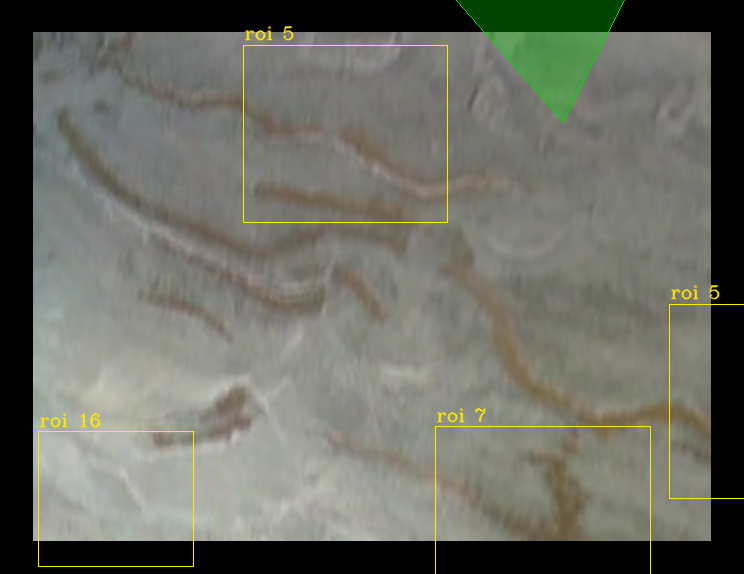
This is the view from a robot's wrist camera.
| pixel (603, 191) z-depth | 87 mm. |
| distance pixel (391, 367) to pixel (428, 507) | 17 mm. |
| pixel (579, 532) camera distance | 97 mm. |
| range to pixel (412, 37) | 94 mm. |
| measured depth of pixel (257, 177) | 111 mm. |
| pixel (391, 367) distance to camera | 106 mm. |
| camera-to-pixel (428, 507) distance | 107 mm. |
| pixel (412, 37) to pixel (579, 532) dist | 54 mm. |
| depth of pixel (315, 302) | 110 mm. |
